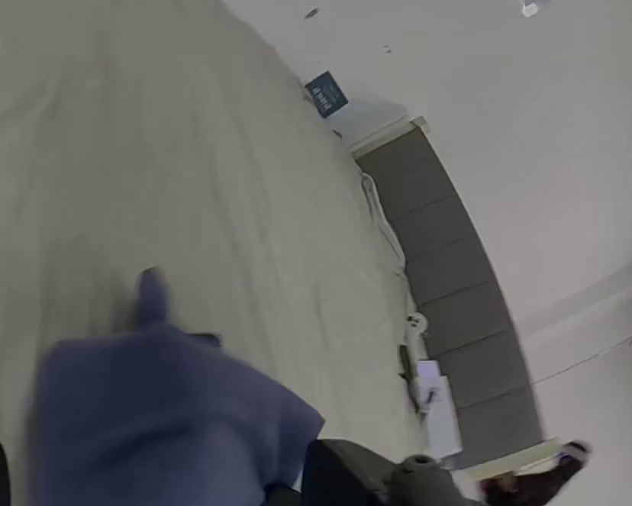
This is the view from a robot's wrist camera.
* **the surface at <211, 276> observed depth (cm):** 30.8
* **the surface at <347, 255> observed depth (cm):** 81.0
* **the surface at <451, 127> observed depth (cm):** 179.3
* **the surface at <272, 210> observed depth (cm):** 50.4
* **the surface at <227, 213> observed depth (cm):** 38.1
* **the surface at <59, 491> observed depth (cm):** 13.0
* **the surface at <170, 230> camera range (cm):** 27.8
